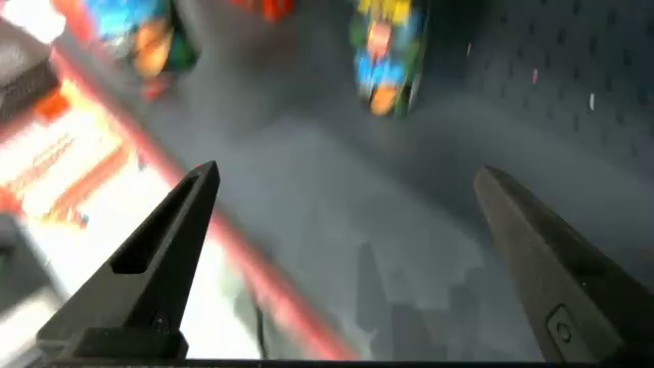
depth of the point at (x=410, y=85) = 13.5 in.
